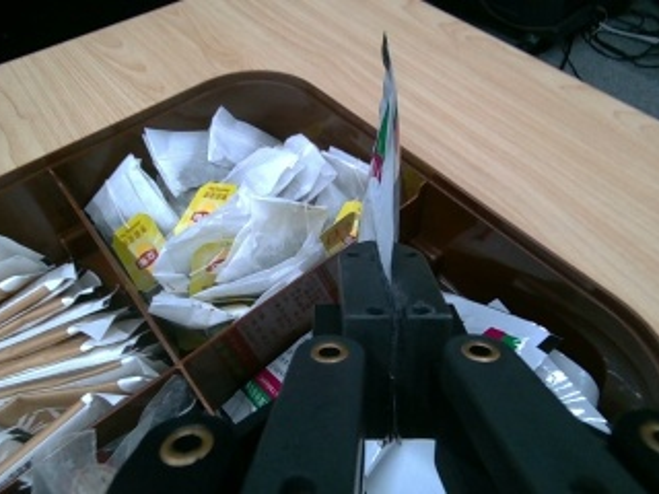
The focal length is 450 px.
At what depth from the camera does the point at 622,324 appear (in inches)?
5.87

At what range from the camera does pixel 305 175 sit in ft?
0.697

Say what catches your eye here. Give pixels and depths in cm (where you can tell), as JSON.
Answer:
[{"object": "brown tray", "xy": [616, 340], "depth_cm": 15.4}, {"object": "tea bags", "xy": [215, 233], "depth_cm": 18.9}, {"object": "thin white sachet", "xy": [382, 155]}]

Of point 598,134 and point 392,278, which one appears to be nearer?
point 392,278

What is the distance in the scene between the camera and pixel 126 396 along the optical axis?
15.0 cm

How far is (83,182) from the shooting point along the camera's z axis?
22.2 centimetres

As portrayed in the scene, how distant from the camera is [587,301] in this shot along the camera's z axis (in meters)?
0.157

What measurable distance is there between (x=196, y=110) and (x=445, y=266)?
0.506 feet

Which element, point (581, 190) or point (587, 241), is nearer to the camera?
point (587, 241)

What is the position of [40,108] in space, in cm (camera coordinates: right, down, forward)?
(-21.7, -10.4, 33.9)

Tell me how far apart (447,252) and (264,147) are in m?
0.116

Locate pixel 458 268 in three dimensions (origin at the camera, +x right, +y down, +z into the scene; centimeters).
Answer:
(6.0, 1.0, 20.7)

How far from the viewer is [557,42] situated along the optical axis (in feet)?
4.732

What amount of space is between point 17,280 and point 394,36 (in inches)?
12.84

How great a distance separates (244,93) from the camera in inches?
9.79

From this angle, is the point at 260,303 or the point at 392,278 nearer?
the point at 392,278

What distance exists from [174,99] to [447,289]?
0.170 m

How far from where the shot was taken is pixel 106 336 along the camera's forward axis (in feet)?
0.590
